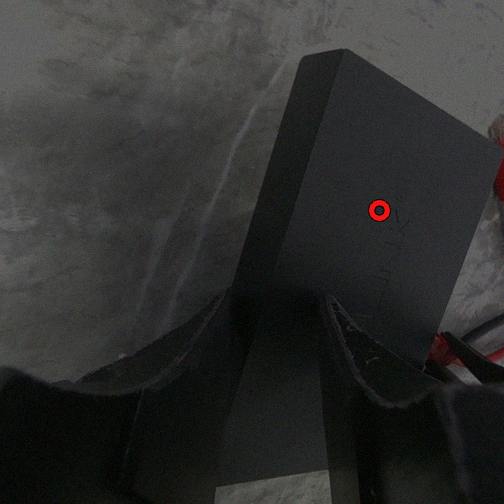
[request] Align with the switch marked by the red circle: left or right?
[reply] right
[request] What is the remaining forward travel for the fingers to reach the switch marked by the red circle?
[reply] about 0.027 metres
